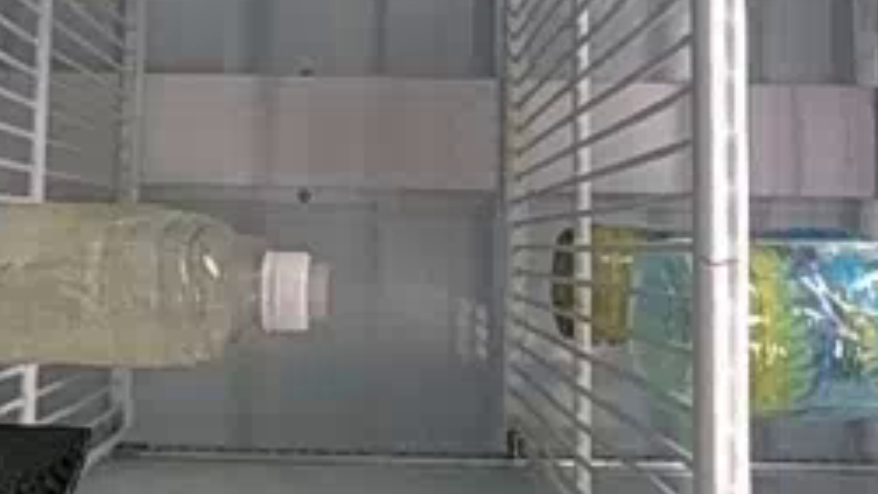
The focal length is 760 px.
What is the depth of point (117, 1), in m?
0.571
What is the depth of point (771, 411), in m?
0.264
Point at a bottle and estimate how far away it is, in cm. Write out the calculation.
Pixel: (40, 282)
Edge pixels: (101, 204), (101, 362)
Apparent size = 362 − 204 = 158 px
Actual size ≈ 5.8 cm
Depth = focal length × actual size / apparent size = 760 × 5.8 / 158 = 27.9 cm
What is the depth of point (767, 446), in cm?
55.1
